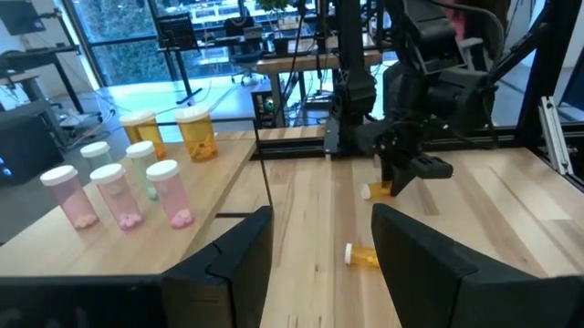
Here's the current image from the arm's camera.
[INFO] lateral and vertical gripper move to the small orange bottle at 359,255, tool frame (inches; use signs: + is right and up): (3.0, -7.5)
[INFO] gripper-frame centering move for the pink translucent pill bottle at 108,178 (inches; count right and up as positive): (-6.8, -1.6)
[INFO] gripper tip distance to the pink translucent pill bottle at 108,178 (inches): 8.9
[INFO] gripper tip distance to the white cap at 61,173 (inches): 10.9
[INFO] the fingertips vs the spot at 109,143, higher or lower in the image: lower
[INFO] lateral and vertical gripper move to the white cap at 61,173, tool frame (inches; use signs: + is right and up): (-8.9, -1.7)
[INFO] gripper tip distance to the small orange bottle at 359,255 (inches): 12.2
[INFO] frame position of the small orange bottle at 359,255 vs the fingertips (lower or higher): lower
